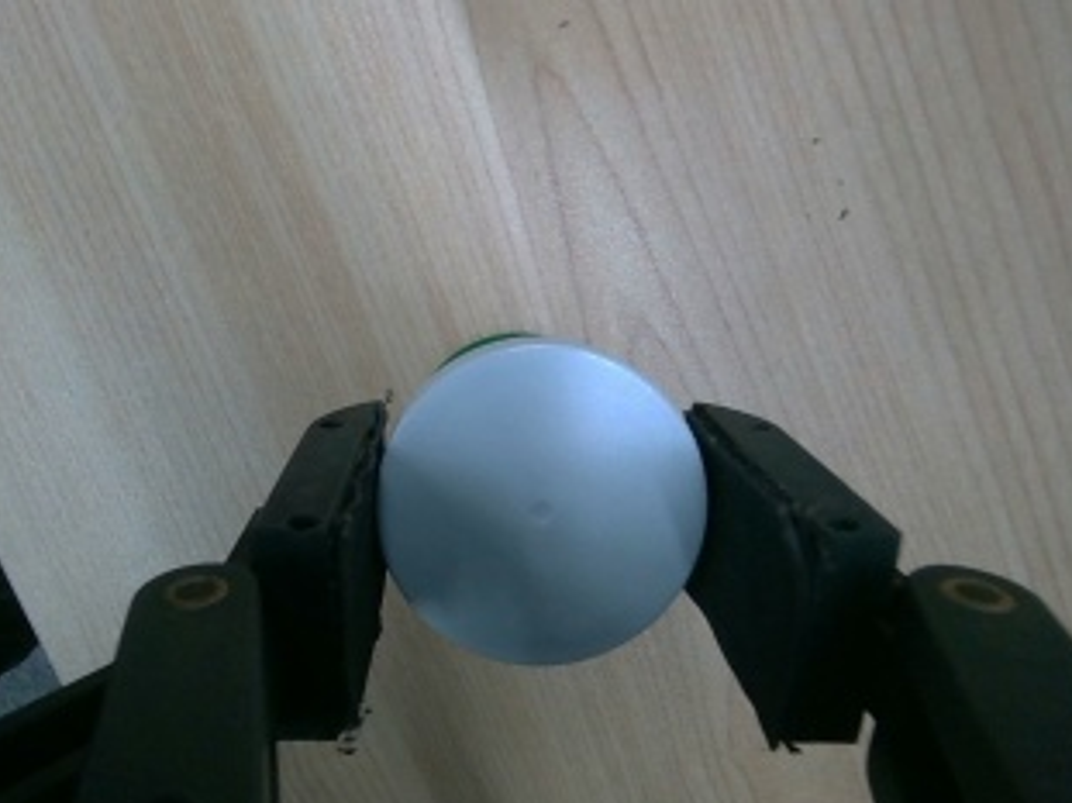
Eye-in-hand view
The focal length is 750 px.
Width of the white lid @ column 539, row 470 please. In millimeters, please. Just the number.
38
